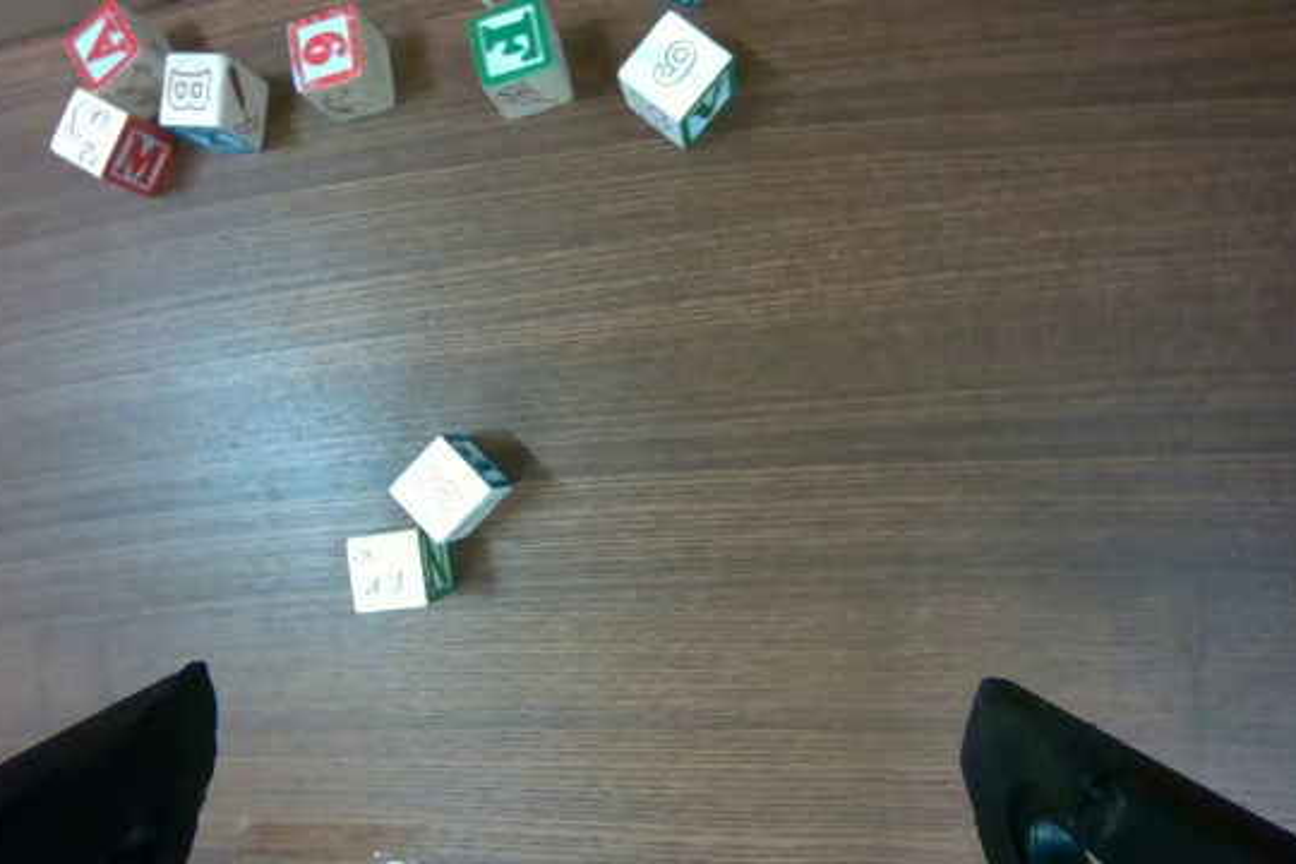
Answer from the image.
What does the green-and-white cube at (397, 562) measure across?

3.7 centimeters

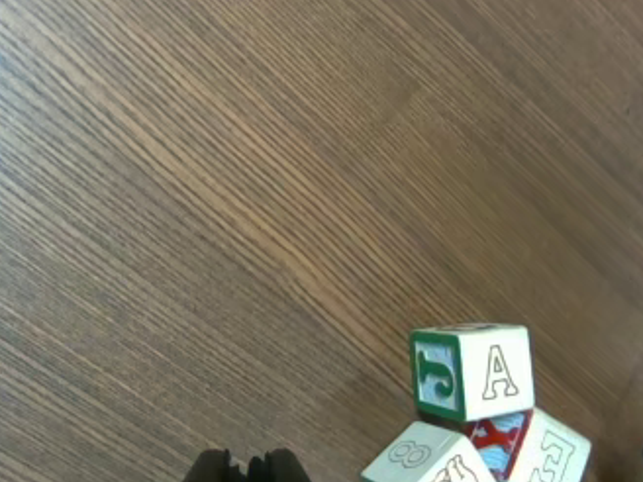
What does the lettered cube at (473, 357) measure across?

4.1 centimeters

